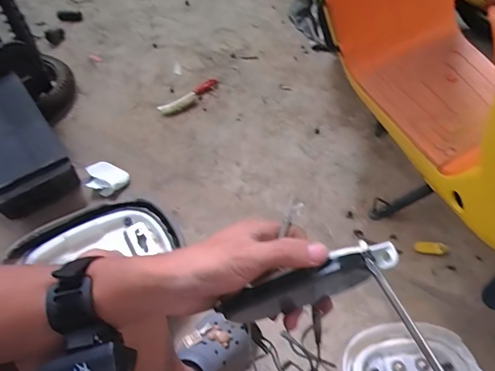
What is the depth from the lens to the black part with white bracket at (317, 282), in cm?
28.8
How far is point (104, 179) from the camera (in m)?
0.951
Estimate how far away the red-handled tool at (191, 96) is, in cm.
116.5
